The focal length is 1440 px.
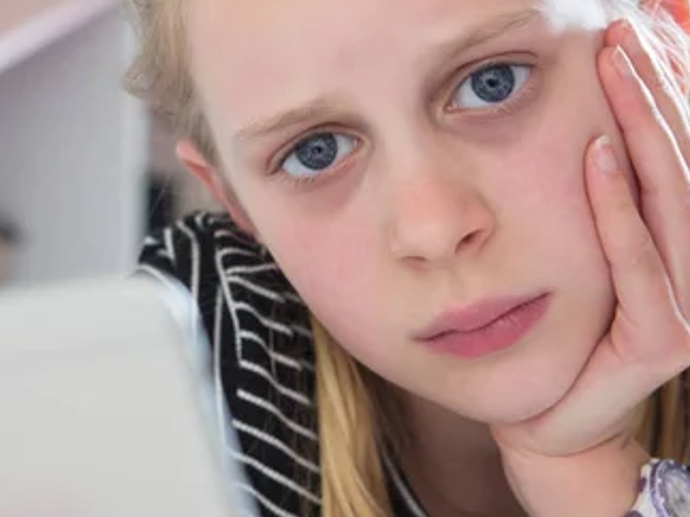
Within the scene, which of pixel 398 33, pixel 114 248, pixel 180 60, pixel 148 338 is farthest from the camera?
pixel 114 248

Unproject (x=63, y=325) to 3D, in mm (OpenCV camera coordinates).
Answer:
(-76, 18, 386)

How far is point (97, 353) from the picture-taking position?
0.39 m

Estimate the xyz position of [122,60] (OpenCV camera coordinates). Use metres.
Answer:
(-0.27, -0.24, 1.75)

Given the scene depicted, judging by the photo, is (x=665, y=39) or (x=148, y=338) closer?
(x=148, y=338)

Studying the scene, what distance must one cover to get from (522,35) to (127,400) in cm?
33

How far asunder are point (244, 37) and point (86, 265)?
114 cm

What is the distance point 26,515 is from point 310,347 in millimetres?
429

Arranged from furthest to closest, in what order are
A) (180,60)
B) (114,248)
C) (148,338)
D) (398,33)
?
(114,248)
(180,60)
(398,33)
(148,338)

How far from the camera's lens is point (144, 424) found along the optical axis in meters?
0.40

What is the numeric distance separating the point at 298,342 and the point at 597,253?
22 centimetres

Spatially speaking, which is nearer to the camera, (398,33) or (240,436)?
(398,33)

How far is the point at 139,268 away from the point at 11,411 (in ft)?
1.51

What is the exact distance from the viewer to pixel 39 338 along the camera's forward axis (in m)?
0.39

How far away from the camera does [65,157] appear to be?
178 cm

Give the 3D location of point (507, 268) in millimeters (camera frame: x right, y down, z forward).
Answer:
(71, 4, 634)

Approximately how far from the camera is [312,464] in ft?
2.63

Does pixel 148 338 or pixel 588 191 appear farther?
pixel 588 191

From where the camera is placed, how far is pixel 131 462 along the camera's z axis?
402 millimetres

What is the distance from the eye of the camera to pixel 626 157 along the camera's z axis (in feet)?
2.26

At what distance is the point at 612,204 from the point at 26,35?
1.12 m

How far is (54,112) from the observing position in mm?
1779

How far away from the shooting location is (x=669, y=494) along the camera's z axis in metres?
0.69
